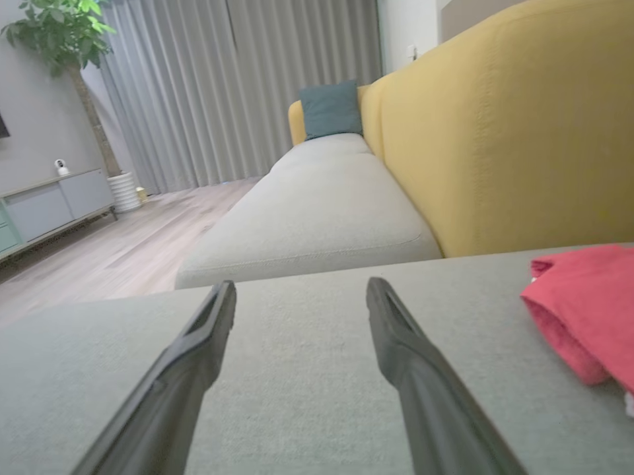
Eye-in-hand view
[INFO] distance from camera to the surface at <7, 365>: 361 millimetres
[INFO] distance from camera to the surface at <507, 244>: 543 millimetres
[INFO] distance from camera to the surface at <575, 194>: 501 millimetres
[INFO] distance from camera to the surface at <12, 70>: 2462 millimetres
